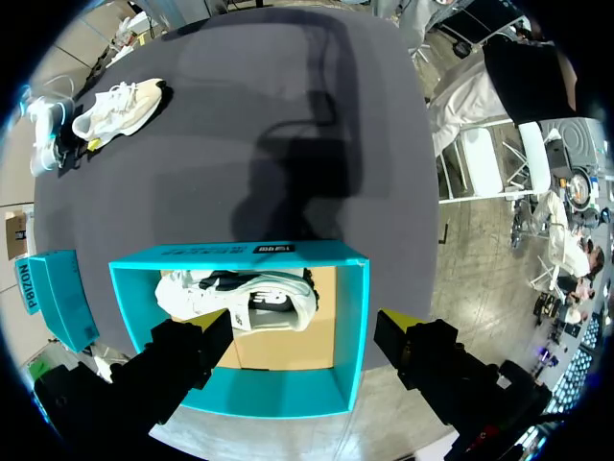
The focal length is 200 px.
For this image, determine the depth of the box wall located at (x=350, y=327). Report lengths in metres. 0.280 metres.
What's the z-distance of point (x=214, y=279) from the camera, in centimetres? 28.7 centimetres.
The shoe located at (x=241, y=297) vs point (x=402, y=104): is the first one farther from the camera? No.
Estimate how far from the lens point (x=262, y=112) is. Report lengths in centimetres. 32.2 centimetres.
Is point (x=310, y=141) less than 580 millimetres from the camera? Yes.
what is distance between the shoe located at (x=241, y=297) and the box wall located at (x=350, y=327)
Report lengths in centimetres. 16.7 centimetres.
